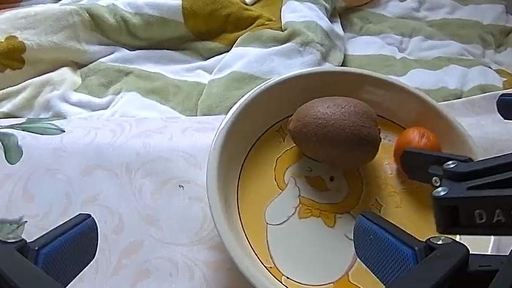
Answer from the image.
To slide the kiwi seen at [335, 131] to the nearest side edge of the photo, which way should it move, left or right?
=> Right.
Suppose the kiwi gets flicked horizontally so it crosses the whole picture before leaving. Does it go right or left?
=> Left.
